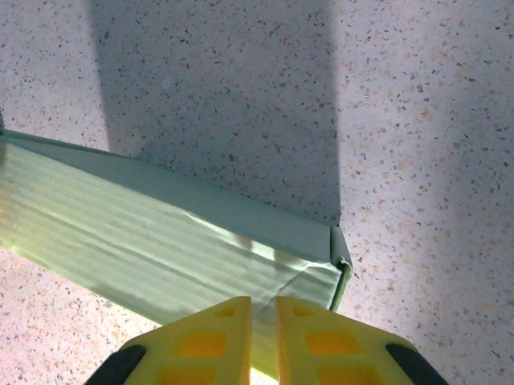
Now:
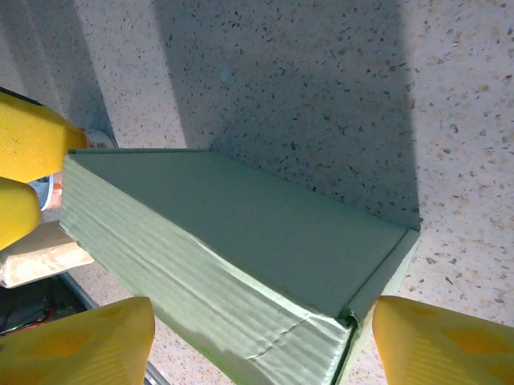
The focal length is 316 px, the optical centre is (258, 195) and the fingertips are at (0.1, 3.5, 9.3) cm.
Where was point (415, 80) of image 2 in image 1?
[337, 117]
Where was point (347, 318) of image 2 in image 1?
[337, 265]
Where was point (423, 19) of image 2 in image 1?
[345, 74]
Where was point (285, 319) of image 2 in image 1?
[283, 275]
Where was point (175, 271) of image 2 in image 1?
[156, 251]
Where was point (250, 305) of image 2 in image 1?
[247, 269]
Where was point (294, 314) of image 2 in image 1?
[292, 268]
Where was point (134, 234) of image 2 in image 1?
[99, 219]
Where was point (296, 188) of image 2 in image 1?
[234, 195]
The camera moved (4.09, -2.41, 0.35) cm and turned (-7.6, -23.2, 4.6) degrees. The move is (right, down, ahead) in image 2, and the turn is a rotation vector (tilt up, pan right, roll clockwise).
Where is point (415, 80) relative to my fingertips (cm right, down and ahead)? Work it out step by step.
Same point in image 1: (337, 117)
Lens distortion: small
With the camera's turn undone = (337, 117) rotated by (7.6, 23.2, -4.6) degrees = (496, 33)
Disparity in x = 496 − 415 = 81 px
Pixels from centre = 496 − 258 = 238 px
Depth = (focal length × move right − pixels from centre × move ahead) ÷ disparity = (316 × 4.09 − 238 × 0.35) ÷ 81 = (1292.44 − 83.3) ÷ 81 = 1209.14 ÷ 81 = 14.9 cm
Right of the camera = (x − centre x) × depth ÷ focal length = (415 − 258) × 14.9 ÷ 316 = 7.4 cm
Down from the camera = (y − centre y) × depth ÷ focal length = (80 − 195) × 14.9 ÷ 316 = -5.4 cm
Offset = (right, down, depth) − fingertips = (7.4, -5.4, 14.9) − (0.1, 3.5, 9.3) = (7.3, -8.9, 5.6) cm
Between the fingers? no
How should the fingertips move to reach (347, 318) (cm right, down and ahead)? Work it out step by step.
Same point in image 1: (337, 265)
Lens distortion: small
With the camera's turn undone = (337, 265) rotated by (7.6, 23.2, -4.6) degrees = (500, 218)
Disparity in x = 500 − 347 = 153 px
Pixels from centre = 500 − 258 = 242 px
Depth = (focal length × move right − pixels from centre × move ahead) ÷ disparity = (316 × 4.09 − 242 × 0.35) ÷ 153 = (1292.44 − 84.7) ÷ 153 = 1207.74 ÷ 153 = 7.9 cm
Right of the camera = (x − centre x) × depth ÷ focal length = (347 − 258) × 7.9 ÷ 316 = 2.2 cm
Down from the camera = (y − centre y) × depth ÷ focal length = (318 − 195) × 7.9 ÷ 316 = 3.1 cm
Offset = (right, down, depth) − fingertips = (2.2, 3.1, 7.9) − (0.1, 3.5, 9.3) = (2.1, -0.4, -1.4) cm
Between the fingers? maybe
